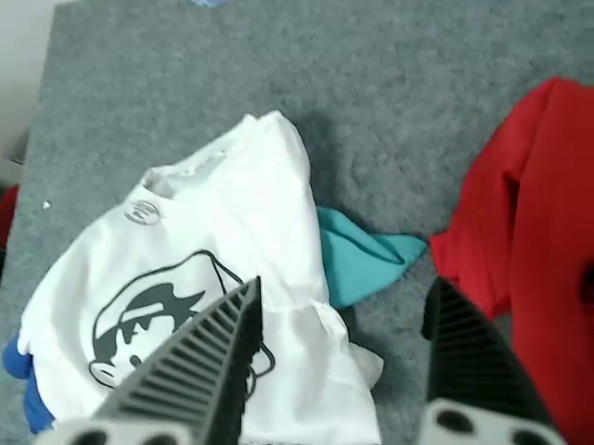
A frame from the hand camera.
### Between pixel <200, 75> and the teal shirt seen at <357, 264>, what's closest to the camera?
The teal shirt seen at <357, 264>, by the look of it.

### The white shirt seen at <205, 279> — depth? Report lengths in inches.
That's 11.7 in.

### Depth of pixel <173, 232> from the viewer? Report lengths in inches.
The camera is 13.1 in from pixel <173, 232>.

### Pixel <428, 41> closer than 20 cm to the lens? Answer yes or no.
no

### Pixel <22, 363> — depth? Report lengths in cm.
36.7 cm.

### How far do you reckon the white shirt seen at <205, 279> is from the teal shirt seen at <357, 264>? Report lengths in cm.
10.9 cm

